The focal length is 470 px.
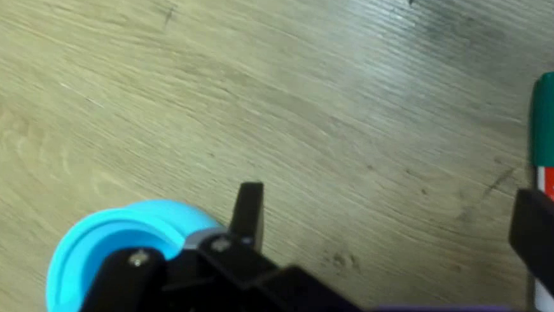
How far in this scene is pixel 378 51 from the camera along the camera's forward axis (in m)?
0.28

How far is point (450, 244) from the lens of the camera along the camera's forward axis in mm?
271

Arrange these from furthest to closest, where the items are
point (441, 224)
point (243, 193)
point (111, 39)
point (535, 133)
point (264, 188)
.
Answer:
point (111, 39) → point (264, 188) → point (441, 224) → point (535, 133) → point (243, 193)

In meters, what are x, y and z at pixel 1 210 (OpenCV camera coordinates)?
(-0.215, 0.043, 0.371)

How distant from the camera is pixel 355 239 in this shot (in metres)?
0.29

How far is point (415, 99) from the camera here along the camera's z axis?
274mm

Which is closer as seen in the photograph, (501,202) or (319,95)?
(501,202)

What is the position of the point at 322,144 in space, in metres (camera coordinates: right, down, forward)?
(0.029, -0.007, 0.291)

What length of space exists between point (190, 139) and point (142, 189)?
5.1 cm

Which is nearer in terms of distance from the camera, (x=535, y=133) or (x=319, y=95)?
(x=535, y=133)

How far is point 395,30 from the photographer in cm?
27.6

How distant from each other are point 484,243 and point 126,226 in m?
0.20

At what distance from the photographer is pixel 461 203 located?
0.27m

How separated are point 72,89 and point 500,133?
0.29m

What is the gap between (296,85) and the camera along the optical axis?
29.5 cm

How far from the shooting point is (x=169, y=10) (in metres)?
0.32
